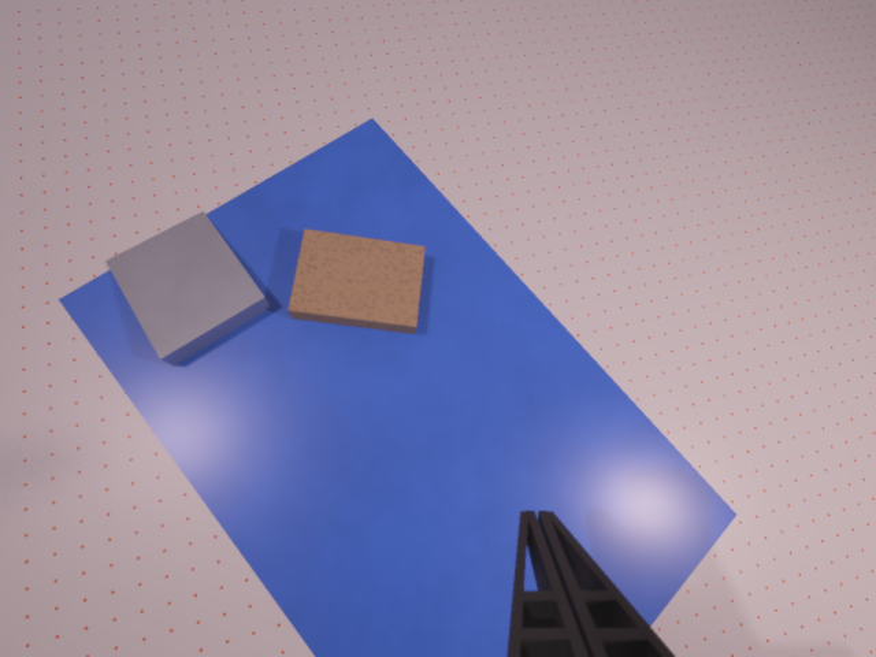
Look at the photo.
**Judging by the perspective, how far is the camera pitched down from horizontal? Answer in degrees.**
approximately 71 deg

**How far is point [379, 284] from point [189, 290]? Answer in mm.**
approximately 108mm

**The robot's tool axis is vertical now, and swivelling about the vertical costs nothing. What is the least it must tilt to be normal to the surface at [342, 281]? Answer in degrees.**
approximately 0 deg

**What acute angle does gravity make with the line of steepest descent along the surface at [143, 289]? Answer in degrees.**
approximately 78 deg

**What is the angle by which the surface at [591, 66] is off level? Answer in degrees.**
approximately 0 deg

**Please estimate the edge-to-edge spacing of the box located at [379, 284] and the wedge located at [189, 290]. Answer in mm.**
approximately 14mm

